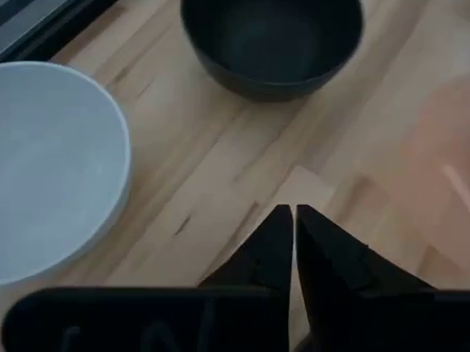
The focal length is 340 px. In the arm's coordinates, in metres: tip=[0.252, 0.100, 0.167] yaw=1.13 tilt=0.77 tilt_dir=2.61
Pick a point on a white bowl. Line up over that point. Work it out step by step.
White bowl: at (28, 146)
Spot straight below the gripper: (261, 280)
Offset right in the image ~ -0.196 m
Offset up in the image ~ 0.102 m
Image right, in the arm's axes = (cos(yaw), sin(yaw)) = (cos(1.13), sin(1.13)) = (0.427, 0.904)
Image up, in the arm's axes = (-sin(yaw), cos(yaw)) = (-0.904, 0.427)
Move = offset right * image right + offset up * image up = -0.196 * (0.427, 0.904) + 0.102 * (-0.904, 0.427) = (-0.176, -0.134) m
Goal = tip + move = (0.252, 0.100) + (-0.176, -0.134) = (0.076, -0.034) m
Distance to move = sqrt((-0.176)**2 + (-0.134)**2) = 0.221 m
Already lined up (within 0.02 m)? 0.221 >= 0.02, so no
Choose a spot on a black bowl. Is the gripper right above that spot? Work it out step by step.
Black bowl: at (272, 22)
Spot straight below the gripper: (261, 280)
Offset right in the image ~ 0.007 m
Offset up in the image ~ 0.238 m
Image right, in the arm's axes = (cos(yaw), sin(yaw)) = (cos(1.13), sin(1.13)) = (0.427, 0.904)
Image up, in the arm's axes = (-sin(yaw), cos(yaw)) = (-0.904, 0.427)
Move = offset right * image right + offset up * image up = 0.007 * (0.427, 0.904) + 0.238 * (-0.904, 0.427) = (-0.212, 0.108) m
Goal = tip + move = (0.252, 0.100) + (-0.212, 0.108) = (0.040, 0.208) m
Distance to move = sqrt((-0.212)**2 + 0.108**2) = 0.238 m
Lined up (within 0.02 m)? 0.238 >= 0.02, so no
